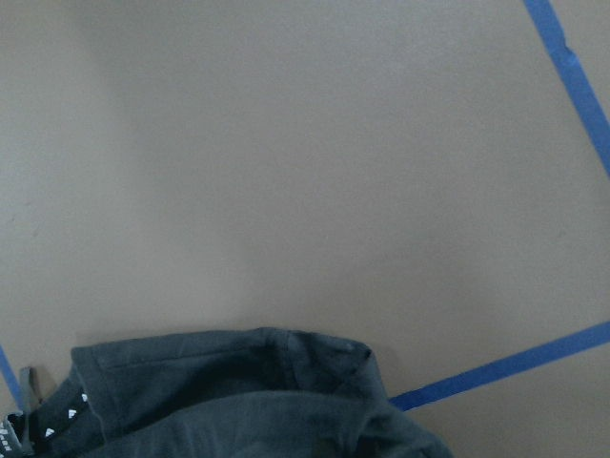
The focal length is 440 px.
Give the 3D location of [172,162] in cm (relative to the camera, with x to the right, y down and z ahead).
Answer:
(-8.0, -3.9, 26.6)

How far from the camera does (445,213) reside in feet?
0.76

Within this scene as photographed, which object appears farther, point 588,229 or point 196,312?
point 196,312

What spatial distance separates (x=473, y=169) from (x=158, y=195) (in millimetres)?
181

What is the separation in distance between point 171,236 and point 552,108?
21.9cm

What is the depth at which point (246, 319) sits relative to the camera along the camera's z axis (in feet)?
0.86

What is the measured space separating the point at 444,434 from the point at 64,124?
29.4 cm

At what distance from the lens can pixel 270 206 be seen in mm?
253

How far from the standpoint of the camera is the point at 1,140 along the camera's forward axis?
0.962ft

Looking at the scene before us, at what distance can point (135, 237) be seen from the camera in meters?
0.28

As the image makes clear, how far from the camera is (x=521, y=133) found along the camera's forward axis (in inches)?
8.62

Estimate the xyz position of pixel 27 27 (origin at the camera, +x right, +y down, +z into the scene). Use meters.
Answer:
(-0.181, -0.130, 0.284)

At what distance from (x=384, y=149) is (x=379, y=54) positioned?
0.162 feet

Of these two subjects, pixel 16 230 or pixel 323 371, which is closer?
pixel 323 371

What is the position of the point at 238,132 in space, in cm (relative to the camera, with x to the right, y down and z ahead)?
(-3.9, -5.5, 25.4)

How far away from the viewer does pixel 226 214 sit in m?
0.26

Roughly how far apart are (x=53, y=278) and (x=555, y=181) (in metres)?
0.31

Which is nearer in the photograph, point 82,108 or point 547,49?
point 547,49

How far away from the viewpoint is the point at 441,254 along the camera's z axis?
0.765 feet

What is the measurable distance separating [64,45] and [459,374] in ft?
1.01

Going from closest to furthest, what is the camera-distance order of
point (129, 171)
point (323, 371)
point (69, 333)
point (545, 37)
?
point (545, 37)
point (323, 371)
point (129, 171)
point (69, 333)

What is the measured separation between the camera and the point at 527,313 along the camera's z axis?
0.23m

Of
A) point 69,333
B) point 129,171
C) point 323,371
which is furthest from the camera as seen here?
point 69,333
